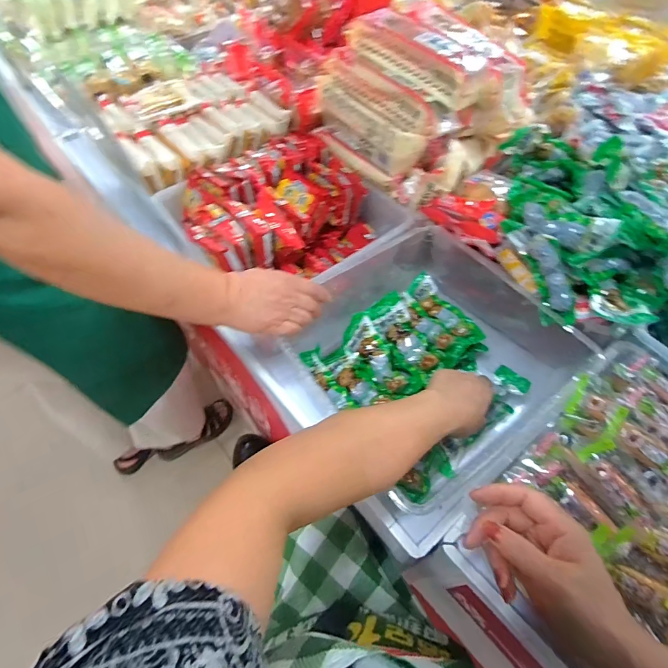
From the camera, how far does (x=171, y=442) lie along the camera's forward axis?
109.9 cm

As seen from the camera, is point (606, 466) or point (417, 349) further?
point (417, 349)

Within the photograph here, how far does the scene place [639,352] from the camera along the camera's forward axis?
1.514ft

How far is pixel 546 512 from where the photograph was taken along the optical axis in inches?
12.23

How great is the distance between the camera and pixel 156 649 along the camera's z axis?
181 mm

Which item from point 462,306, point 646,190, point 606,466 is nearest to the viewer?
point 606,466

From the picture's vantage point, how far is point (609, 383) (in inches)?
17.64

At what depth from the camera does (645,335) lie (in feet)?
1.477

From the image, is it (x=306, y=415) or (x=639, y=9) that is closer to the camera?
(x=306, y=415)

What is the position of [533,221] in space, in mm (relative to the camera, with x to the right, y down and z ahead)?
(243, -138, 488)

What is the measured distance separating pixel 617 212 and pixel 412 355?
11.72 inches

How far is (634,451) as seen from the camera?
387 millimetres

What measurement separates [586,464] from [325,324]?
373 millimetres

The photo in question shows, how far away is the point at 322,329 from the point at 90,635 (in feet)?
1.515

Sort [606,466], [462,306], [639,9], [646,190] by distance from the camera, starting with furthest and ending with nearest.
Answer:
[639,9] > [462,306] > [646,190] > [606,466]

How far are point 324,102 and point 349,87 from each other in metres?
0.068

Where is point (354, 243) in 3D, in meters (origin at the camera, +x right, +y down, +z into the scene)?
(0.034, -0.150, 0.664)

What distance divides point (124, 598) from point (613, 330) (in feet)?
1.756

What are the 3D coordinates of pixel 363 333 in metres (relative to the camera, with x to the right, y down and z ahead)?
(0.044, 0.000, 0.583)

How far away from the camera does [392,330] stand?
0.598 m

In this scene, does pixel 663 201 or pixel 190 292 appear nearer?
pixel 190 292

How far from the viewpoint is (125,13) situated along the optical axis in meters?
0.943

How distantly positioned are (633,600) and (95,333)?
78.4cm
